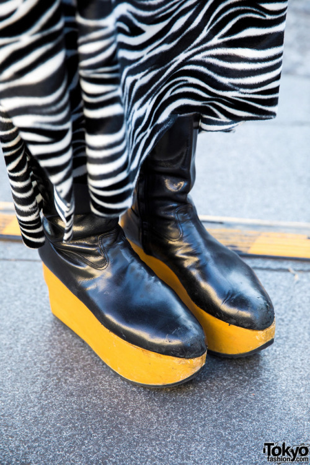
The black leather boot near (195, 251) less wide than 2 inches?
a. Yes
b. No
b

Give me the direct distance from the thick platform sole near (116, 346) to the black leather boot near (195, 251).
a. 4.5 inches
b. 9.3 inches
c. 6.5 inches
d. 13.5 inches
c

